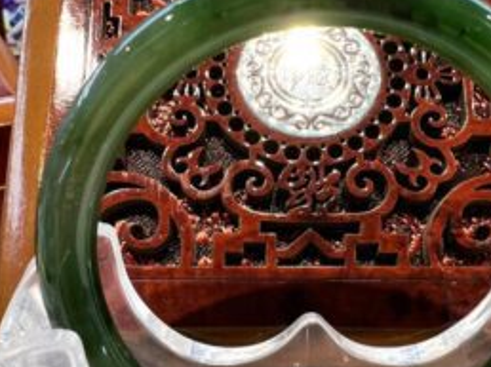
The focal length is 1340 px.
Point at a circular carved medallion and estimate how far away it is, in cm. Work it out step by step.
Pixel: (309, 80)
Endpoints: (236, 80), (381, 78)
Span in pixels = sqrt((381 - 236)**2 + (80 - 78)**2) = 145 px
Physical span ~ 2.6 cm
Depth = focal length * physical span / span in pixels = 1340 * 2.6 / 145 = 24.0 cm
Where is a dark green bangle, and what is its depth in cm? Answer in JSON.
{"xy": [322, 6], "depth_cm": 17.9}
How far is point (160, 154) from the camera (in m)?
0.239
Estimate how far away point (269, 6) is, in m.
0.178
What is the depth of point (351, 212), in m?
0.239
